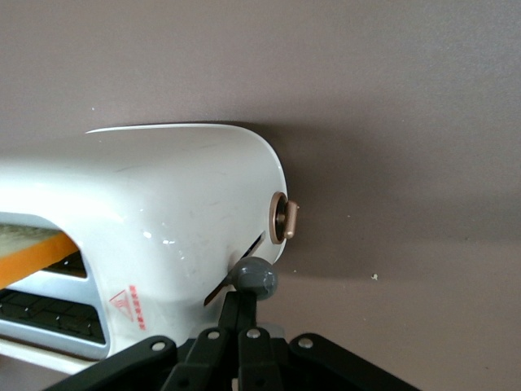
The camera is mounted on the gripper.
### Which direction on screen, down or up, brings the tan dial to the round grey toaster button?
down

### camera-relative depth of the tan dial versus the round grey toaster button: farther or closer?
farther

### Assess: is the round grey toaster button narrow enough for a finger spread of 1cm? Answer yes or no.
no

